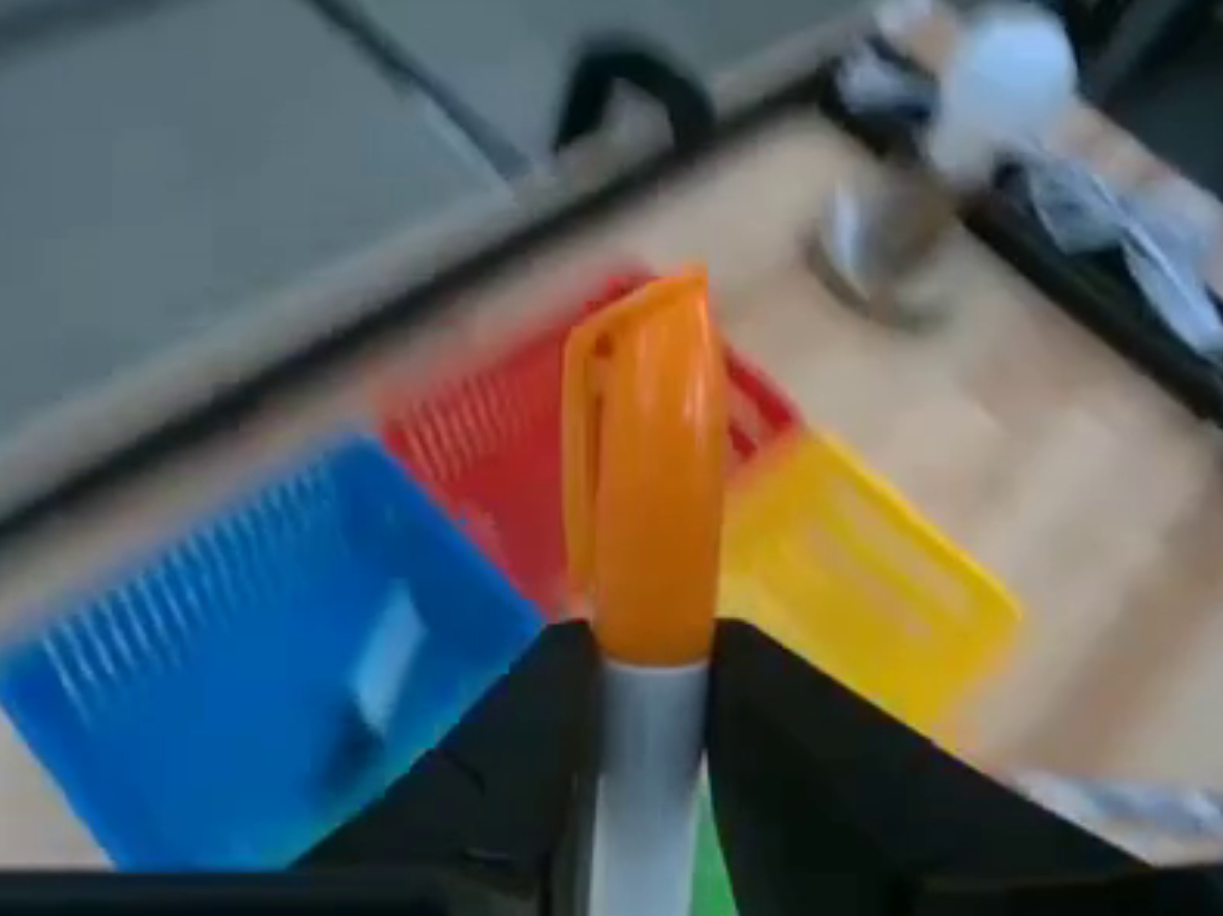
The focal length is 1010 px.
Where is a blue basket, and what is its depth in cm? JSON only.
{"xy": [175, 687], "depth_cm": 37.6}
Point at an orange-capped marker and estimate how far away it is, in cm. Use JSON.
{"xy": [644, 349], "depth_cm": 9.4}
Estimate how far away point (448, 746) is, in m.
0.075
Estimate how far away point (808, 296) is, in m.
0.553
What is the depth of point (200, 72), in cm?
181.3
